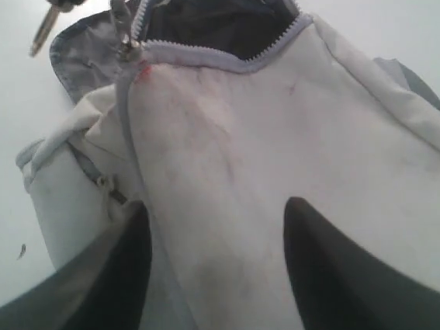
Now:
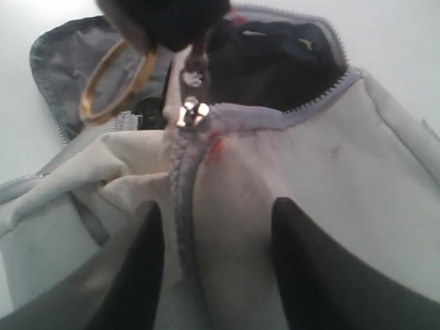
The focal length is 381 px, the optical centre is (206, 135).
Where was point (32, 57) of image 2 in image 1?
[52, 53]
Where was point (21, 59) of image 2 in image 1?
[44, 57]
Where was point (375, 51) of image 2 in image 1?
[369, 6]
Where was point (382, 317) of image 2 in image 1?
on the gripper
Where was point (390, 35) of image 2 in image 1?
out of view
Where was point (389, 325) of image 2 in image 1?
on the gripper
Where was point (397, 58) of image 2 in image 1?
[392, 9]
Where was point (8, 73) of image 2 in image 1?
[35, 70]
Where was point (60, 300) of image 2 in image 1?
on the gripper
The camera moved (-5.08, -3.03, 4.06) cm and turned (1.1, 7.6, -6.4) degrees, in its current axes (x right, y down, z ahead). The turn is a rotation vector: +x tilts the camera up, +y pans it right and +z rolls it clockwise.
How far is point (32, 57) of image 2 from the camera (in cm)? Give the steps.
In image 1: (52, 53)
Lens distortion: small
Corrected for the turn = (52, 53) rotated by (-1.1, -7.6, 6.4) degrees = (1, 35)
Parallax in x = 1 − 32 = -31 px
Pixels from centre = 1 − 206 = -205 px
Depth = (focal length × move right − pixels from centre × move ahead) ÷ parallax = (381 × (-5.08) − (-205) × 4.06) ÷ (-31) = (-1935.48 − (-832.3)) ÷ (-31) = -1103.18 ÷ (-31) = 35.6 cm
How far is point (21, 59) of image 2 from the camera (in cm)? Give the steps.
In image 1: (44, 57)
Lens distortion: small
Corrected for the turn = (44, 57) rotated by (-1.1, -7.6, 6.4) degrees = (-8, 38)
Parallax in x = -8 − 21 = -29 px
Pixels from centre = -8 − 206 = -214 px
Depth = (focal length × move right − pixels from centre × move ahead) ÷ parallax = (381 × (-5.08) − (-214) × 4.06) ÷ (-29) = (-1935.48 − (-868.84)) ÷ (-29) = -1066.64 ÷ (-29) = 36.8 cm
